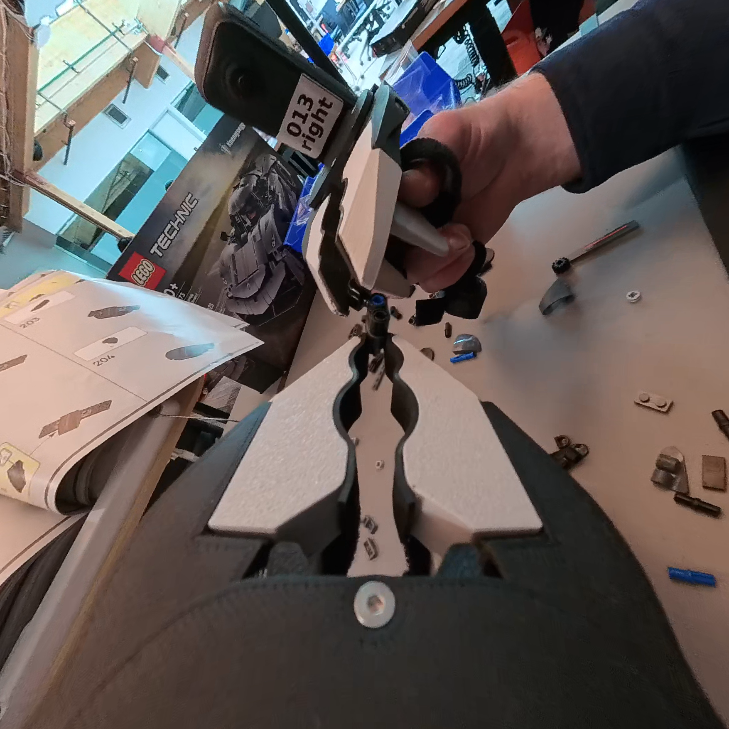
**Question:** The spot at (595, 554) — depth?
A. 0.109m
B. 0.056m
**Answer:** B

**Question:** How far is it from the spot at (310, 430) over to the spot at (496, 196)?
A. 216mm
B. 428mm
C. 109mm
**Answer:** A

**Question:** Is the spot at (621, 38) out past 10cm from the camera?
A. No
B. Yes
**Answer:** B

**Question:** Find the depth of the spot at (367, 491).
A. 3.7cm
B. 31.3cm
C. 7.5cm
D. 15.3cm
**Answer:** B

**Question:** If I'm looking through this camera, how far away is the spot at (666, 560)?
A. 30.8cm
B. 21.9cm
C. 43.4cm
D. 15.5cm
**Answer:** D

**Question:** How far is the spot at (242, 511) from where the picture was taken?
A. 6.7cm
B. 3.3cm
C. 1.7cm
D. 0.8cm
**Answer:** A

